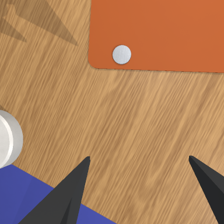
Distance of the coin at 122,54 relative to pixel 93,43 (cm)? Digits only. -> 4.4
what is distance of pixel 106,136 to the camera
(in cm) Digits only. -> 24.0
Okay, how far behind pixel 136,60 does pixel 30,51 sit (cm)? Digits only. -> 3.5
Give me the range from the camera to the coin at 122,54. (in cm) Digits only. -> 22.9
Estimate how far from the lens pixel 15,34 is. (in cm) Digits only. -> 26.7
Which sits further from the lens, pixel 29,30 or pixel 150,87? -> pixel 29,30
